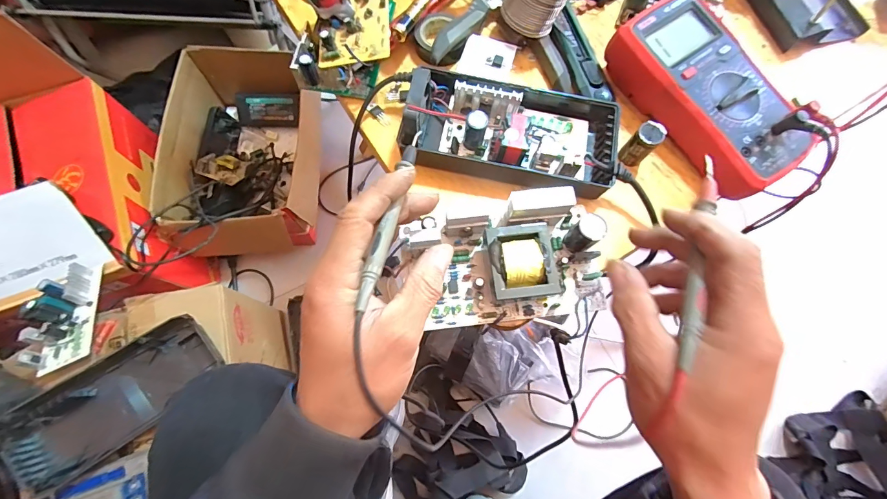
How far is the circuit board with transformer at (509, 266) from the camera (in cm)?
29.0
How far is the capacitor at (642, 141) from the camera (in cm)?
33.1
